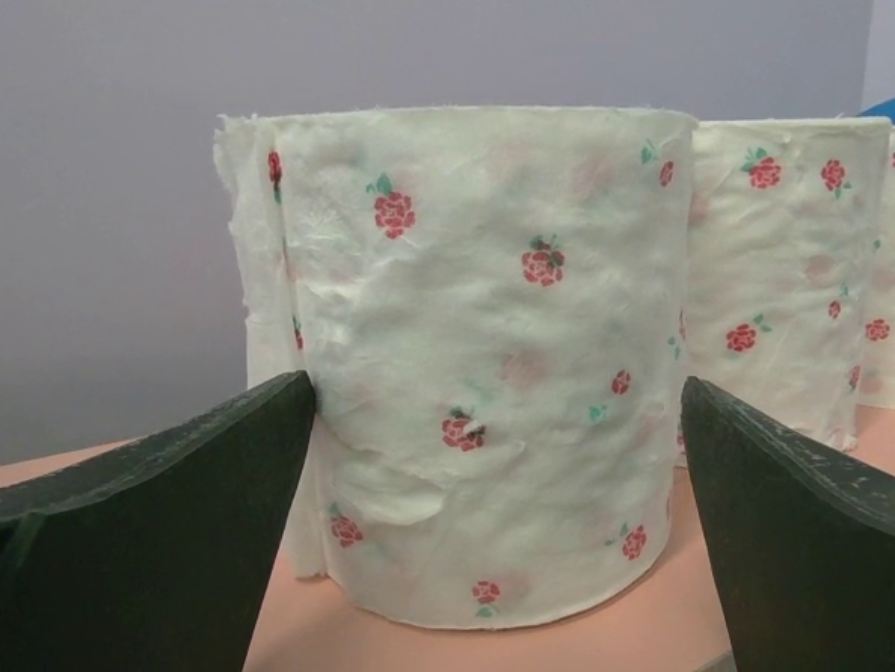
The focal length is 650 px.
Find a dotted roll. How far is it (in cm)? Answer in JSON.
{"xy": [486, 355], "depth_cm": 12.8}
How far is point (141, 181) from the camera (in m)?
0.288
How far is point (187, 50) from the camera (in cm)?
28.7
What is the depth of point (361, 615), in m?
0.155
